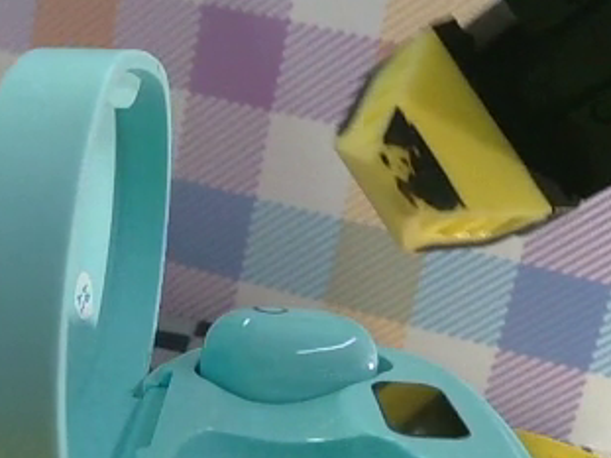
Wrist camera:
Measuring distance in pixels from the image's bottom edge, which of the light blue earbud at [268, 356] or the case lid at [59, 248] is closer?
the light blue earbud
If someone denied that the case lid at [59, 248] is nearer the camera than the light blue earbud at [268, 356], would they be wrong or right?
wrong
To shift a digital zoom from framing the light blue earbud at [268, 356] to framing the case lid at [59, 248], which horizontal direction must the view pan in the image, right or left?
left
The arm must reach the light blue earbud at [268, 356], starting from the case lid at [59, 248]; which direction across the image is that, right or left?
right
